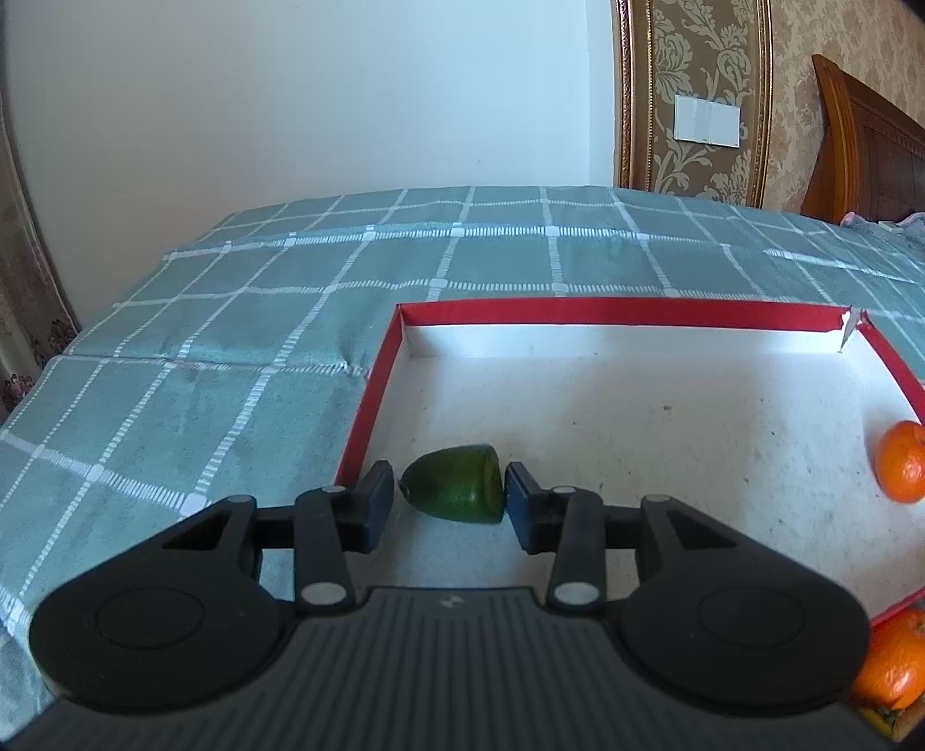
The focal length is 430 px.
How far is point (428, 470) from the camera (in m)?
0.144
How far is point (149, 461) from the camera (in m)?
0.193
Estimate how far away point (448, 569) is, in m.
0.144
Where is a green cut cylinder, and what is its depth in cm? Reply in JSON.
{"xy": [454, 483], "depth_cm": 13.9}
